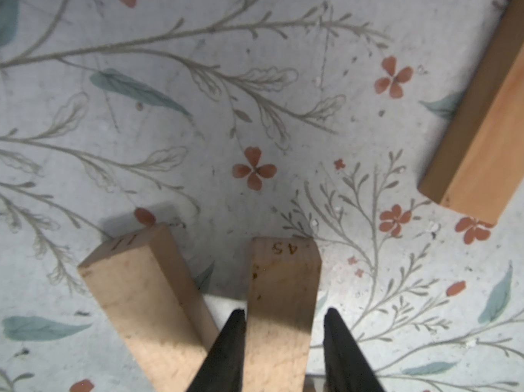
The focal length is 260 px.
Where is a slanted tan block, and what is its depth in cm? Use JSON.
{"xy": [286, 260], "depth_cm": 8.0}
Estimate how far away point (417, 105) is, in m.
0.09
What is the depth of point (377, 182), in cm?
9.4
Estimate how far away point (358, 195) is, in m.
0.10
